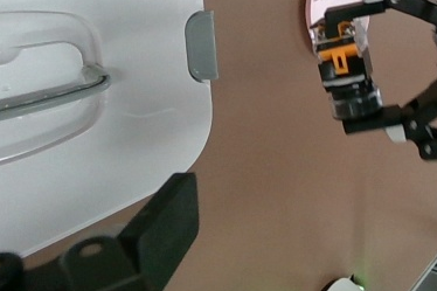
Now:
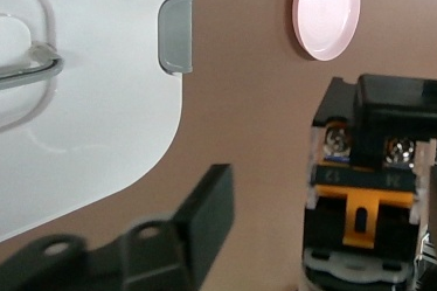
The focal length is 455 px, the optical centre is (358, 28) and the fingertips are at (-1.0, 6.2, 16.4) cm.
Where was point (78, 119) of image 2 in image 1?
[126, 126]
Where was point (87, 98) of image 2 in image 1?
[132, 107]
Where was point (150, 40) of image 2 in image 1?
[180, 53]
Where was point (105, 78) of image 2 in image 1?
[146, 89]
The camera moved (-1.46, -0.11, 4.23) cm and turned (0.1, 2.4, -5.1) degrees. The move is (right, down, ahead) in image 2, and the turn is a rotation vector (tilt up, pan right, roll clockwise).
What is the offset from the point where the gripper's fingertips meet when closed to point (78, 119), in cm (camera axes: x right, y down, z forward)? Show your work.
In image 1: (126, 126)
Lens distortion: small
Without the rotation = (126, 126) rotated by (-0.1, -2.4, 5.1) degrees = (93, 107)
Shift in x = 93 − 78 = 15 px
Pixels from centre = 93 − 358 = -265 px
Depth = (focal length × move right − pixels from centre × move ahead) / shift = (455 × (-1.46) − (-265) × 4.23) / 15 = (-664.3 − (-1120.95)) / 15 = 456.65 / 15 = 30.4 cm
Right of the camera ≈ -19.0 cm
Down from the camera ≈ 6.2 cm
Offset = (right, down, depth) − fingertips = (-19.0, 6.2, 30.4) − (-1.0, 6.2, 16.4) = (-18.0, 0.0, 14.0) cm
Between the fingers? no
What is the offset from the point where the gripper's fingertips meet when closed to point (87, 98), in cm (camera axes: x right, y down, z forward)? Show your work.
In image 1: (132, 107)
Lens distortion: small
Without the rotation = (132, 107) rotated by (-0.1, -2.4, 5.1) degrees = (101, 88)
Shift in x = 101 − 87 = 14 px
Pixels from centre = 101 − 358 = -257 px
Depth = (focal length × move right − pixels from centre × move ahead) / shift = (455 × (-1.46) − (-257) × 4.23) / 14 = (-664.3 − (-1087.11)) / 14 = 422.81 / 14 = 30.2 cm
Right of the camera ≈ -18.3 cm
Down from the camera ≈ 4.8 cm
Offset = (right, down, depth) − fingertips = (-18.3, 4.8, 30.2) − (-1.0, 6.2, 16.4) = (-17.3, -1.4, 13.8) cm
Between the fingers? no
